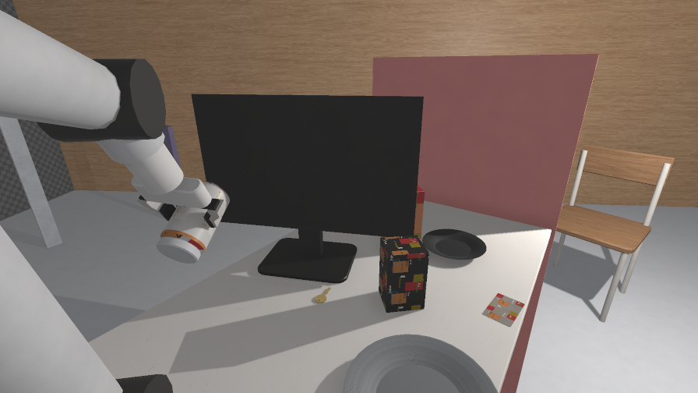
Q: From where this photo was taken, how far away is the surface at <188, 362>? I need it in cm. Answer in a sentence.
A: The range from the camera to the surface at <188, 362> is 56.1 cm.
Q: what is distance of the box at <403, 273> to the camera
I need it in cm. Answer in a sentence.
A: The picture puts the box at <403, 273> at a depth of 63.9 cm.
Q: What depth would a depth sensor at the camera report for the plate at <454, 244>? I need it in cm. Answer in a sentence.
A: The camera sees the plate at <454, 244> at a depth of 90.9 cm.
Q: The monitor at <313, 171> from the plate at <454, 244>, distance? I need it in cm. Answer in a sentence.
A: In the real scene, the monitor at <313, 171> and the plate at <454, 244> are separated by 43.7 cm, point to point.
